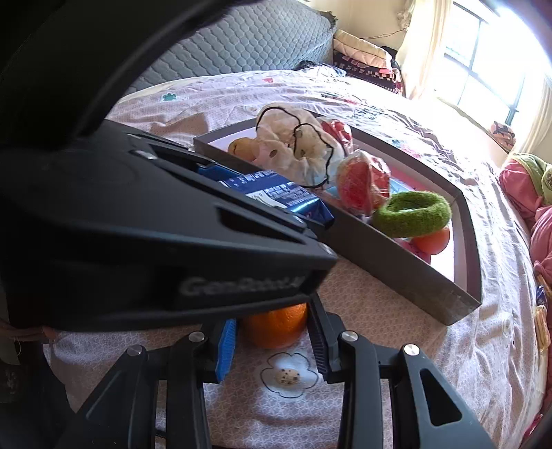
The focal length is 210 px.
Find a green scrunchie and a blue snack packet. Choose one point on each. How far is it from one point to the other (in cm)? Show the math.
Green scrunchie: pixel (411, 214), depth ≈ 12.9 cm
Blue snack packet: pixel (269, 187), depth ≈ 12.3 cm
Difference in the image plane ≈ 10.2 cm
Depth difference = 12.9 − 12.3 = 0.6 cm
Straight-line distance = √(difference in the image plane² + depth difference²) = √(10.2² + 0.6²) = 10.2 cm
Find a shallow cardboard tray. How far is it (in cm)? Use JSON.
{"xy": [445, 289], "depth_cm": 10.9}
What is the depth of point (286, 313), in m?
0.099
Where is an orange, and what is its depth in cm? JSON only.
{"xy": [275, 329], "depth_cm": 9.8}
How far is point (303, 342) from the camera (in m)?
0.114
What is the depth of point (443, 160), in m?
0.368
